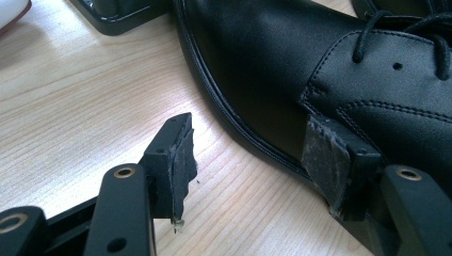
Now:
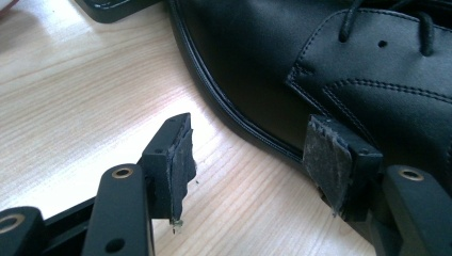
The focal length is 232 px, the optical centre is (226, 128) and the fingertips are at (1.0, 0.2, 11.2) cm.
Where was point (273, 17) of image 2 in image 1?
[284, 34]
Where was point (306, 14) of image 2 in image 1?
[318, 32]
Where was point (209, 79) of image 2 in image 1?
[218, 94]
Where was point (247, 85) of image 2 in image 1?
[258, 102]
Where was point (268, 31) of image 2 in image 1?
[279, 48]
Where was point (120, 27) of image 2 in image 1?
[127, 39]
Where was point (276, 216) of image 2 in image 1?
[287, 230]
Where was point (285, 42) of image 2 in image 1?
[297, 60]
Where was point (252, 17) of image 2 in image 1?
[262, 34]
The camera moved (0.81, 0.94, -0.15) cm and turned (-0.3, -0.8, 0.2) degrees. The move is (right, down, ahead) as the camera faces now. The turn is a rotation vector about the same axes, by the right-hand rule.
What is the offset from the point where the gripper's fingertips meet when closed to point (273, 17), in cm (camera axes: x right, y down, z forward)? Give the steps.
Same point in image 1: (284, 34)
Lens distortion: small
With the camera's turn undone = (284, 34) rotated by (0.3, 0.8, -0.2) degrees = (287, 32)
Shift in y = 32 - 17 = 15 px
Pixels from centre = 32 - 128 = -96 px
Depth = (focal length * move down - pixels from centre * move ahead) / shift = (232 * 0.94 - (-96) * (-0.15)) / 15 = (218.08 - 14.4) / 15 = 203.68 / 15 = 13.6 cm
Right of the camera = (x - centre x) * depth / focal length = (273 - 226) * 13.6 / 232 = 2.8 cm
Down from the camera = (y - centre y) * depth / focal length = (17 - 128) * 13.6 / 232 = -6.5 cm
From the fingertips = (right, down, depth) - fingertips = (2.8, -6.5, 13.6) - (1.0, 0.2, 11.2) = (1.8, -6.7, 2.4) cm
Between the fingers? no
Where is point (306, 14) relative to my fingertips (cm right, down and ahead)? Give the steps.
Same point in image 1: (318, 32)
Lens distortion: small
With the camera's turn undone = (318, 32) rotated by (0.3, 0.8, -0.2) degrees = (322, 30)
Shift in x = 322 - 306 = 16 px
Pixels from centre = 322 - 226 = 96 px
Depth = (focal length * move right - pixels from centre * move ahead) / shift = (232 * 0.81 - 96 * (-0.15)) / 16 = (187.92 - (-14.4)) / 16 = 202.32 / 16 = 12.6 cm
Right of the camera = (x - centre x) * depth / focal length = (306 - 226) * 12.6 / 232 = 4.3 cm
Down from the camera = (y - centre y) * depth / focal length = (14 - 128) * 12.6 / 232 = -6.2 cm
From the fingertips = (right, down, depth) - fingertips = (4.3, -6.2, 12.6) - (1.0, 0.2, 11.2) = (3.3, -6.4, 1.4) cm
Between the fingers? no
